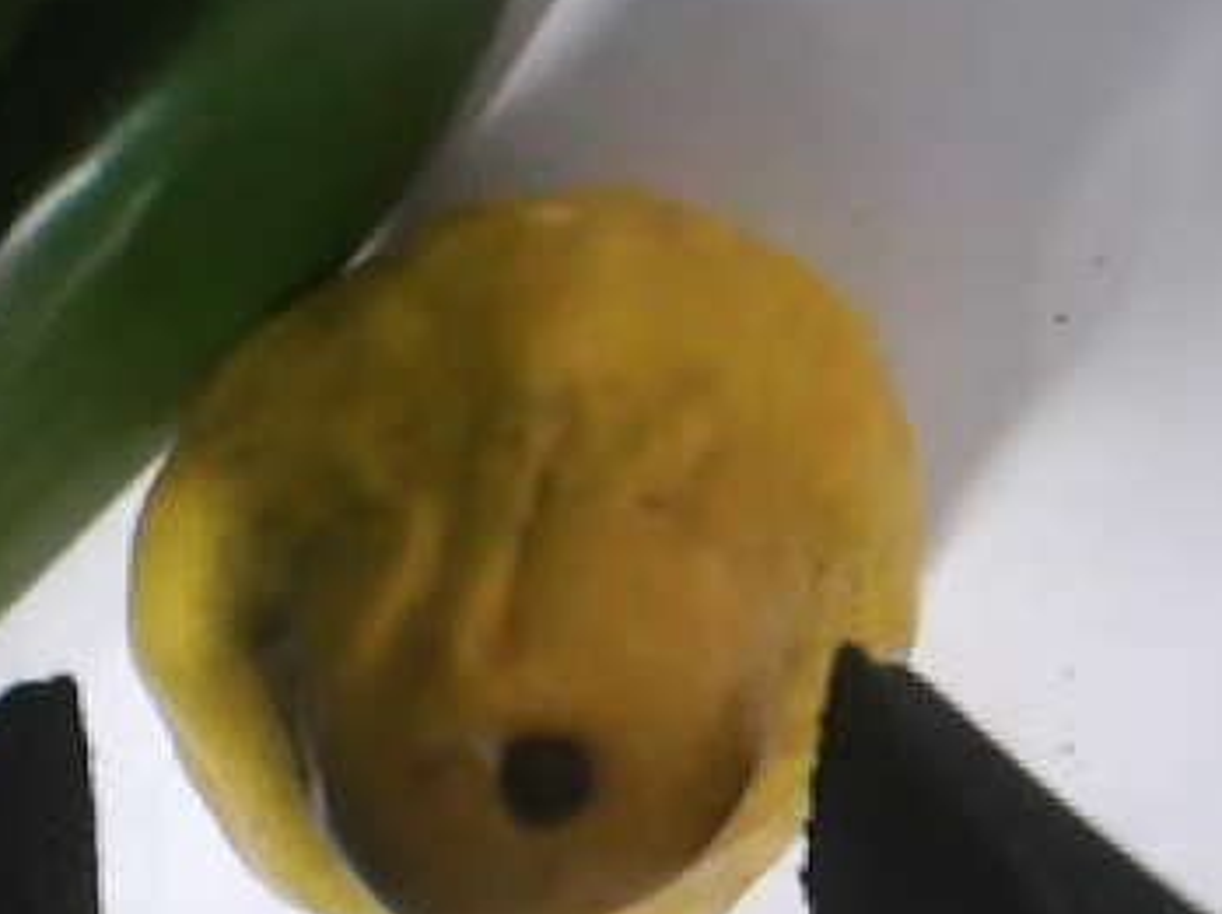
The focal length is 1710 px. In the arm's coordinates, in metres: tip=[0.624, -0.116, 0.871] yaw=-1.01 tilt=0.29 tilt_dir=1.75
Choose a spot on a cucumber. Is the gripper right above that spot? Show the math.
Cucumber: pixel (173, 103)
Going straight down, the gripper lands at: (456, 762)
Gap right in the image ~ -0.034 m
Gap up in the image ~ 0.042 m
Image right, in the arm's axes = (cos(yaw), sin(yaw)) = (cos(-1.01), sin(-1.01)) = (0.532, -0.847)
Image up, in the arm's axes = (-sin(yaw), cos(yaw)) = (0.847, 0.532)
Move = gap right * image right + gap up * image up = -0.034 * (0.532, -0.847) + 0.042 * (0.847, 0.532) = (0.017, 0.051) m
Target = tip + move = (0.624, -0.116) + (0.017, 0.051) = (0.641, -0.065) m
Distance to move = sqrt(0.017**2 + 0.051**2) = 0.054 m
Lined up (within 0.02 m)? 0.054 >= 0.02, so no
